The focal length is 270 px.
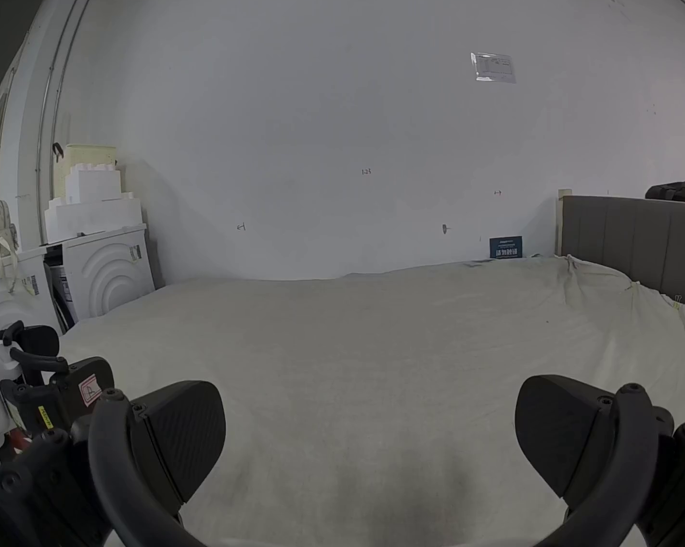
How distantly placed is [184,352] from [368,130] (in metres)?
1.09

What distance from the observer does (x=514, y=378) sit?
0.41 meters

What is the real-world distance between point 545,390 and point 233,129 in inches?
57.89

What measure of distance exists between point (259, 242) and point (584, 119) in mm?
1820

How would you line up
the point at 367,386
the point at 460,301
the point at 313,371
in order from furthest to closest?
the point at 460,301, the point at 313,371, the point at 367,386

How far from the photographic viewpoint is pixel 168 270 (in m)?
1.45

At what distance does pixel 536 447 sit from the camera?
0.204 ft

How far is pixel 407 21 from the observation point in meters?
0.90

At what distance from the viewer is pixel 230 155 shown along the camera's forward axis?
3.977 ft

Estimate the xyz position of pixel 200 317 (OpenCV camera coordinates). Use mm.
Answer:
(-481, 153, 847)

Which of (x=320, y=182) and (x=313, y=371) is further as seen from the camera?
(x=320, y=182)

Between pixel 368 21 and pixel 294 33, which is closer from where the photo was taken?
pixel 368 21

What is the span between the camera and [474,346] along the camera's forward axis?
53.1cm

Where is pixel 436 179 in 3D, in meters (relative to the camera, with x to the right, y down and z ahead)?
(0.413, -0.413, 1.107)

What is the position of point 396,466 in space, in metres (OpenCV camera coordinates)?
(0.064, 0.259, 0.303)

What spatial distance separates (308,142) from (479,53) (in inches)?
37.48

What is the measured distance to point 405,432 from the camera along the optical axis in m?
0.36

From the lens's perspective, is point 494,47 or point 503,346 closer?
point 503,346

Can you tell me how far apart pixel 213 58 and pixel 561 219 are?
1.98 metres

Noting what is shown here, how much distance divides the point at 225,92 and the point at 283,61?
33.9 centimetres

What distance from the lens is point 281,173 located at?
1201 millimetres

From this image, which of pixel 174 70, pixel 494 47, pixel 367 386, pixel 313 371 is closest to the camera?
pixel 367 386

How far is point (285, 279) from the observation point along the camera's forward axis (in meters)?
1.33
